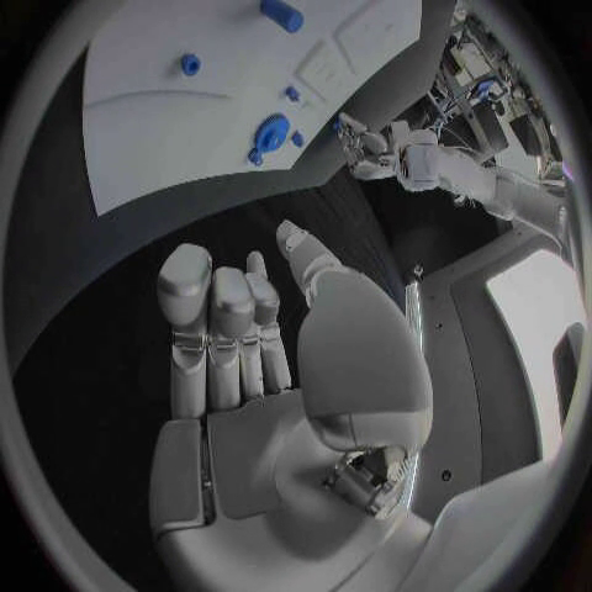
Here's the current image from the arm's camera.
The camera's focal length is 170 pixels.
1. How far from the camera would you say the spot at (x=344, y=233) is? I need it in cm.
Around 150.7 centimeters.
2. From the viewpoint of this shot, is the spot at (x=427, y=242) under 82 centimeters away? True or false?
False.
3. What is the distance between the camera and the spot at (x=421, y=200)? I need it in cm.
Around 179.1 centimeters.
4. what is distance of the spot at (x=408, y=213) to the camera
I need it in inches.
Around 78.8 inches.
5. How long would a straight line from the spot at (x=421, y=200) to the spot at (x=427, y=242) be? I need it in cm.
Around 54.7 centimeters.
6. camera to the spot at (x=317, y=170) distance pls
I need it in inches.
Around 20.4 inches.
